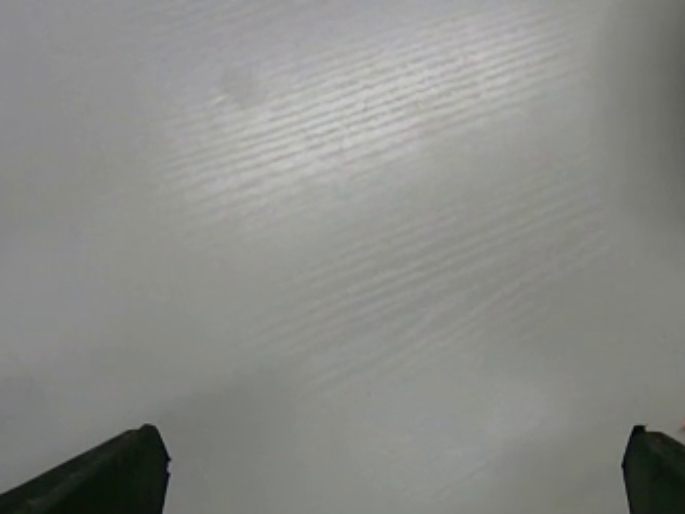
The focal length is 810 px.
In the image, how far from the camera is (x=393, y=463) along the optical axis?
302mm

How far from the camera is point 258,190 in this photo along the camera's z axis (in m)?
0.28

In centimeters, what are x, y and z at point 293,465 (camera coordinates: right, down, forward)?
(-1.8, 7.6, 29.0)

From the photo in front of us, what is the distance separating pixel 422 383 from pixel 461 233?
5.9 cm

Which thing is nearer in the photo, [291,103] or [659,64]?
[291,103]

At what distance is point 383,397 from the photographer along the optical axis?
0.30 metres

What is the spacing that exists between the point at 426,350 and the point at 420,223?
48 millimetres

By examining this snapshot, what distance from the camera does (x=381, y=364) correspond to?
0.980 ft

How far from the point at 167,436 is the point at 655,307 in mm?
205

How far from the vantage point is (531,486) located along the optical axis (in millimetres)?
321

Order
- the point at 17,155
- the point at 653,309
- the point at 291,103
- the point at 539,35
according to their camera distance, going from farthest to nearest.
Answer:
1. the point at 653,309
2. the point at 539,35
3. the point at 291,103
4. the point at 17,155

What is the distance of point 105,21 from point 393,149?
0.10 metres

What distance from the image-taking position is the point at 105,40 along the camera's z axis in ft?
0.88

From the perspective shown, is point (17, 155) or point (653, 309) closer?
point (17, 155)

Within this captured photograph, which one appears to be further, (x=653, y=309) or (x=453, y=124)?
(x=653, y=309)

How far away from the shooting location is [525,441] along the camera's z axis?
1.045 ft

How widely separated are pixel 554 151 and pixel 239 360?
14.5 cm

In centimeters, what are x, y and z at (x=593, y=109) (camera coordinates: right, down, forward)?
(10.0, -5.8, 32.0)

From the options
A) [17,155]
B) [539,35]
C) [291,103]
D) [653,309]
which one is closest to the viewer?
[17,155]

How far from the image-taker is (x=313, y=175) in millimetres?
288

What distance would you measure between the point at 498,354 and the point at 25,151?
18.0 centimetres

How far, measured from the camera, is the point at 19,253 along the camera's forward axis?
0.26m

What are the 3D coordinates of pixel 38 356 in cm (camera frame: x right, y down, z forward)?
(-9.6, 3.2, 26.5)
